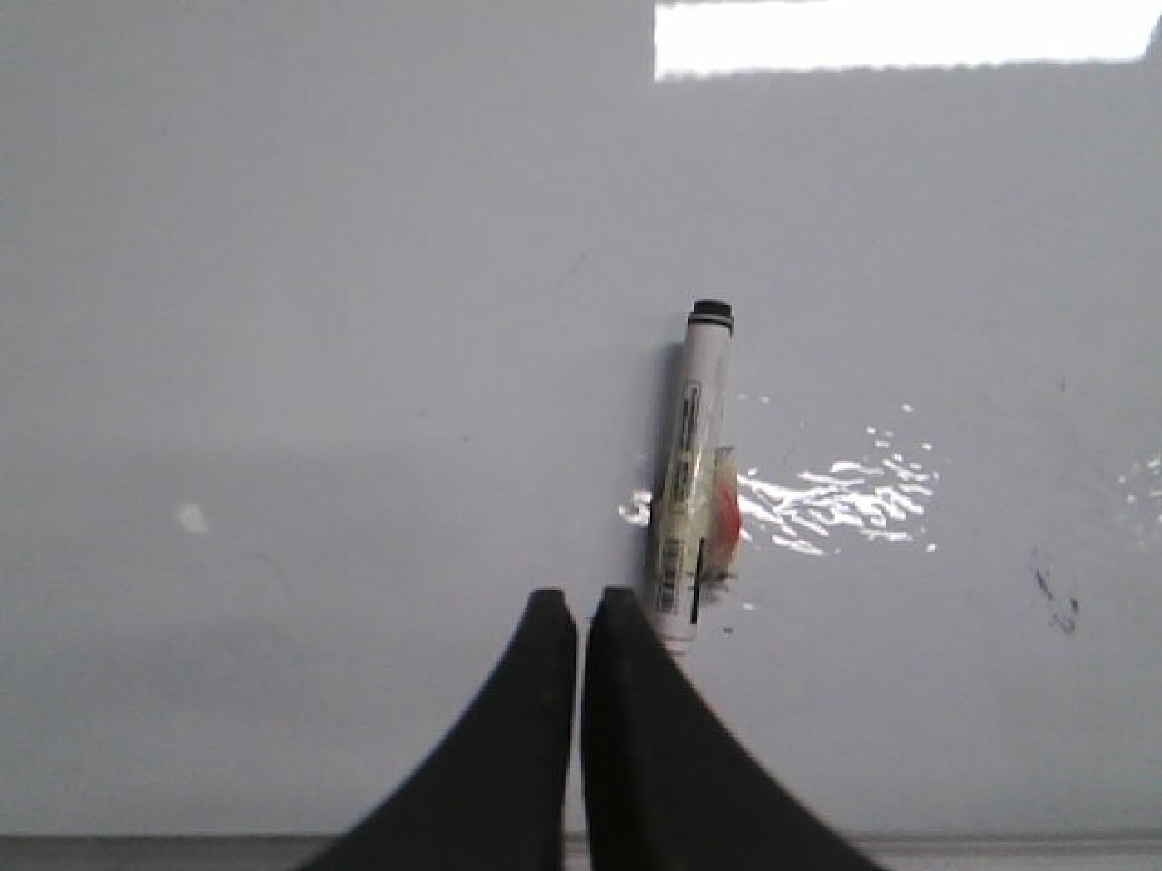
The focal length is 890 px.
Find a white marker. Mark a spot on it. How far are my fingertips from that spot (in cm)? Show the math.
Where the fingertips would meet: at (578, 653), depth ≈ 11.6 cm
White marker: at (683, 508), depth ≈ 28.9 cm
Ahead = object depth − fingertip depth = 28.9 − 11.6 = 17.3 cm
Right of the fingertips ≈ 3.3 cm
Down from the fingertips ≈ 0.3 cm
Total distance = √(ahead² + right² + down²) = √(17.3² + 3.3² + 0.3²) = 17.6 cm
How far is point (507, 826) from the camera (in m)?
0.065
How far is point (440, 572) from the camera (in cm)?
30.6
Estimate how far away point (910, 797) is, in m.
0.307
